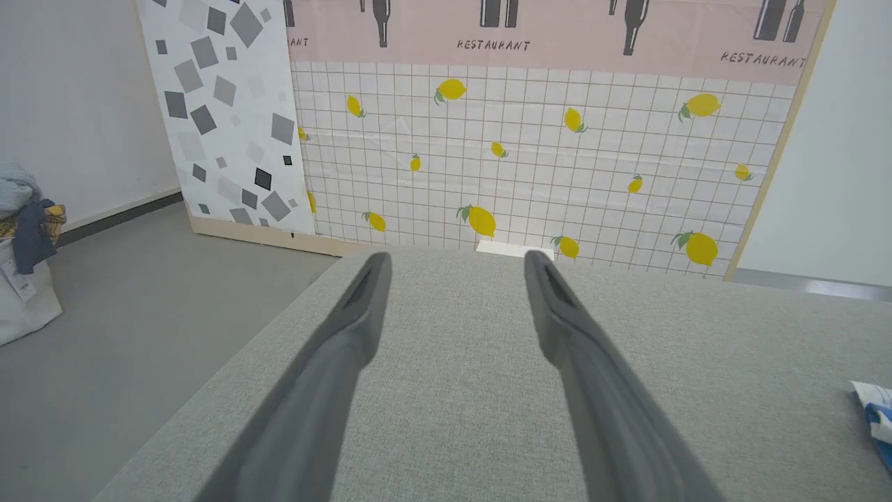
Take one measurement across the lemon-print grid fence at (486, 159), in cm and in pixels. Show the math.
Real size ≈ 124.0 cm
Edges: (301, 145), (761, 182)
Apparent size = √((761 - 301)² + (182 - 145)²) = 461 px
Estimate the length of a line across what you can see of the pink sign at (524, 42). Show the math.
Real size ≈ 123.9 cm
Edges: (288, 42), (812, 42)
Apparent size = 812 - 288 = 524 px
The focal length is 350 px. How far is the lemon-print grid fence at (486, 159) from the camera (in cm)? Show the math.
Distance = focal length × real size / apparent size = 350 × 124.0 / 461 = 94.1 cm
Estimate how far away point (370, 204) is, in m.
1.094
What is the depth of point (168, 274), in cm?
114.1
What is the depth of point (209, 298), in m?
1.028
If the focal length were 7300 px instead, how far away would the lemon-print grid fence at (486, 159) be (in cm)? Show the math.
Distance = focal length × real size / apparent size = 7300 × 124.0 / 461 = 1963.6 cm
